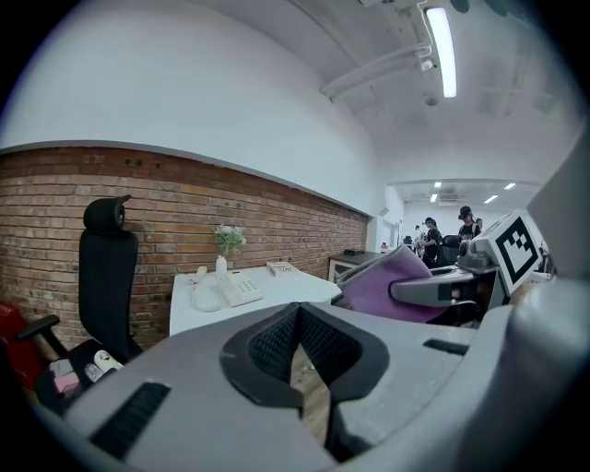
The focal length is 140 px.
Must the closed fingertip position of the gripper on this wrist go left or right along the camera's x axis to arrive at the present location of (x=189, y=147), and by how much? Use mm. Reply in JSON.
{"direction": "left", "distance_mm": 563}

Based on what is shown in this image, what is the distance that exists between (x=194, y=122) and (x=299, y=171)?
0.810 meters

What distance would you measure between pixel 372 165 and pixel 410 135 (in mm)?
1105

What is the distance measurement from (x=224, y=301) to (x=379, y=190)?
3024 millimetres

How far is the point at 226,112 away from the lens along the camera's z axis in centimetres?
64.0

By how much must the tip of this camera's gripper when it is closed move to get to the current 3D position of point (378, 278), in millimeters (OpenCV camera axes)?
(104, 6, 59)

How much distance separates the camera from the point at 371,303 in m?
0.176

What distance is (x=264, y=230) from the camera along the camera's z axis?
106.5 cm

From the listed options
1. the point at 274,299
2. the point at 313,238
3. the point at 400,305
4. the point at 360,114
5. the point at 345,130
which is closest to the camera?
the point at 400,305

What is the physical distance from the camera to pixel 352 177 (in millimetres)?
1763

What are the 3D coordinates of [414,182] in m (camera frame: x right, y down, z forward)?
(2.219, -0.996, 2.064)

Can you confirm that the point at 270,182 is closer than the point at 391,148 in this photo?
Yes

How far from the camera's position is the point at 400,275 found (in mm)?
150

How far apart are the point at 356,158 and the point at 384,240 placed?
10.092 ft

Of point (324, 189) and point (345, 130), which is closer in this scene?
point (324, 189)

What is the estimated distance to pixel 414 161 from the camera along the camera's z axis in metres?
2.004

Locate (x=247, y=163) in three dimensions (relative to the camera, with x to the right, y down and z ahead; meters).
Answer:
(-0.303, -0.445, 0.788)

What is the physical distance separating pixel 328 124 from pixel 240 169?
1.250m

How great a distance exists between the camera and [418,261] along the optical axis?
140 millimetres

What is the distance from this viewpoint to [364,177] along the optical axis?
2.064 m

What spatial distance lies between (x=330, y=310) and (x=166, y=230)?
91.9 cm

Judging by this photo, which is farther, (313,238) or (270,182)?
(313,238)

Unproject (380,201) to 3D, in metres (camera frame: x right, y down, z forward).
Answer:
(1.655, -0.662, 2.467)

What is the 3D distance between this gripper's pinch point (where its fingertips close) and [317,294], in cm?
59.4

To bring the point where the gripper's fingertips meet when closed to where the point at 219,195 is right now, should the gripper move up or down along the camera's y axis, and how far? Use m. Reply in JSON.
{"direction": "up", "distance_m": 0.306}

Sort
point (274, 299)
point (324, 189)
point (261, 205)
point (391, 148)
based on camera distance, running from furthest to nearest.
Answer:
1. point (391, 148)
2. point (324, 189)
3. point (261, 205)
4. point (274, 299)

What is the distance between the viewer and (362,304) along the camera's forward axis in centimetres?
18.5
